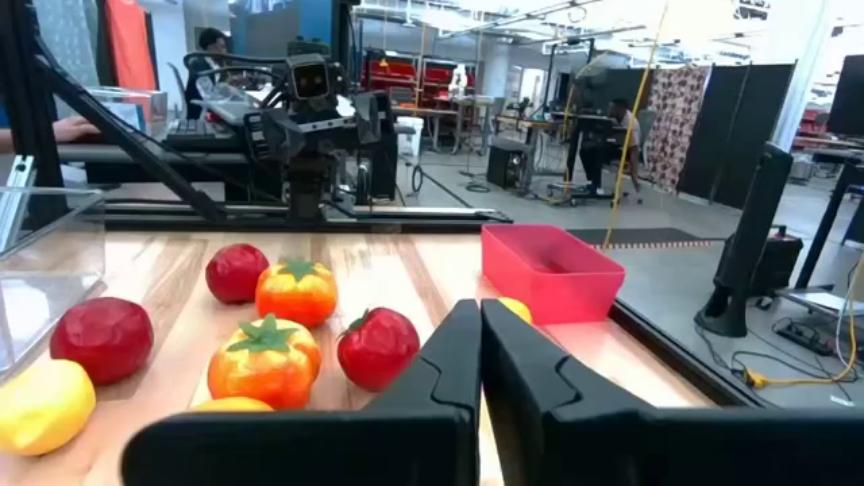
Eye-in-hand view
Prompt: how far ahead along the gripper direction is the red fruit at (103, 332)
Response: ~19.4 centimetres.

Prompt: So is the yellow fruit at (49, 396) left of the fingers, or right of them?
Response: Left.

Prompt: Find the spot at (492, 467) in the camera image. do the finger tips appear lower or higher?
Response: Higher.

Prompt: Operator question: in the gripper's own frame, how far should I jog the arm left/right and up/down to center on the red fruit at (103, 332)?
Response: 27.0 centimetres to the left, then 12.2 centimetres down.

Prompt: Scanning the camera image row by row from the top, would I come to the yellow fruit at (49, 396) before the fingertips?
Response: No.

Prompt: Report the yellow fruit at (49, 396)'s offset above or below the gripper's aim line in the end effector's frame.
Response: 13.0 centimetres down.

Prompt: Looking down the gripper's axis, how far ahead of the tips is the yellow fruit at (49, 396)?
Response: ~13.1 centimetres.

